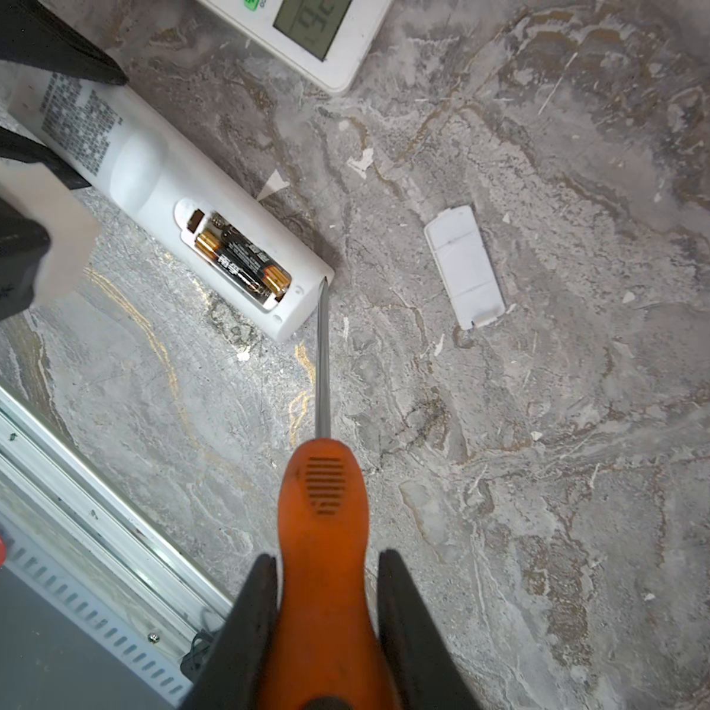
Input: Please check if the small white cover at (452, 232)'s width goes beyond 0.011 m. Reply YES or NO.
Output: YES
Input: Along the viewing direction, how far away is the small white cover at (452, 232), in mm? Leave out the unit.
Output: 206
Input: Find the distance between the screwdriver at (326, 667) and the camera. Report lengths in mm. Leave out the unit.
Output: 65
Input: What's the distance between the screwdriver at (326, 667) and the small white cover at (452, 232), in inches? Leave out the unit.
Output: 7.4
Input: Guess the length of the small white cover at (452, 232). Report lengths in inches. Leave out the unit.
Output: 2.4
